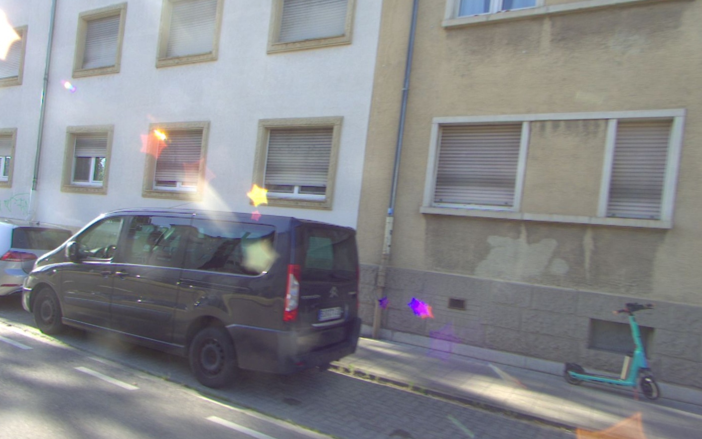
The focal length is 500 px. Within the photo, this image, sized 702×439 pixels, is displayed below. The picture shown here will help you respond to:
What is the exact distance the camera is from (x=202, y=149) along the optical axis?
11.3 m

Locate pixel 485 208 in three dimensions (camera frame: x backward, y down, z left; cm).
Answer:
(-861, -17, -227)

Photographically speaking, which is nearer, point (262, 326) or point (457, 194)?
point (262, 326)

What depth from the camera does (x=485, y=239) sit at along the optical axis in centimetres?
832

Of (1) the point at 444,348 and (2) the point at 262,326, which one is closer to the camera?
(2) the point at 262,326

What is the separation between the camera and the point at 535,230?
26.3 feet

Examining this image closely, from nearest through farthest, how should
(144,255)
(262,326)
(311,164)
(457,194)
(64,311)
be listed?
1. (262,326)
2. (144,255)
3. (64,311)
4. (457,194)
5. (311,164)

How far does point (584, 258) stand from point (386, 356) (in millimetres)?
3284

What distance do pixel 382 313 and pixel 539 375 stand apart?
9.03ft

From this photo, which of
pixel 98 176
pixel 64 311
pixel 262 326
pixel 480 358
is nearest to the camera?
pixel 262 326

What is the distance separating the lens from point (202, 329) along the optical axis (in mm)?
5541

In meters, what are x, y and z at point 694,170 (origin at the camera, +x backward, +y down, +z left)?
(-7.20, -0.63, -4.69)

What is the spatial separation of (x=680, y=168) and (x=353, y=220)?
5.06 metres

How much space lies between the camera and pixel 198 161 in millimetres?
11649

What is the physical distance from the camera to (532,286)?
7880 millimetres

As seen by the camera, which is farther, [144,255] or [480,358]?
[480,358]

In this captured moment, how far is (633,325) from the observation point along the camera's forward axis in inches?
269

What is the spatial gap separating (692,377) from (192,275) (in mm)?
6670

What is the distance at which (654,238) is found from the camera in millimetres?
7292

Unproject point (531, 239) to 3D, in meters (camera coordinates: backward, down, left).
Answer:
(-8.00, 0.31, -2.81)

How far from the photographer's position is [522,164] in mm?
8247

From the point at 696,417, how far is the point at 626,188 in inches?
124

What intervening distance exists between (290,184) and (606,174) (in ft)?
18.8
